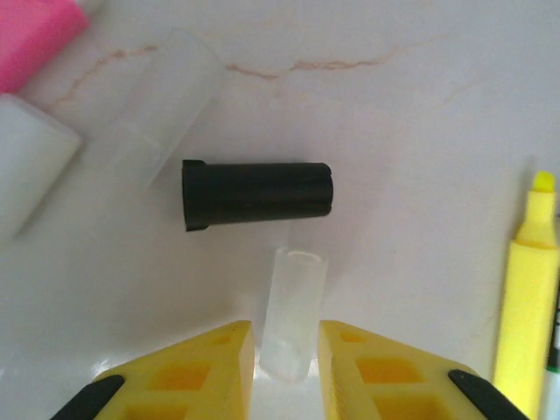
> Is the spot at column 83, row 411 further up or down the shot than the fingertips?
In the shot, the spot at column 83, row 411 appears further down.
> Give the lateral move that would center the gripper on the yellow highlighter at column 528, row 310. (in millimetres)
Approximately 90 millimetres to the right.
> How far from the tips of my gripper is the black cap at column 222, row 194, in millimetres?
Around 43 millimetres, I'd say.
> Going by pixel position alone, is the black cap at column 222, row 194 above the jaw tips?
Yes.
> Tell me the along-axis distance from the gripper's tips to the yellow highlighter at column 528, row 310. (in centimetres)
About 2.9 centimetres.
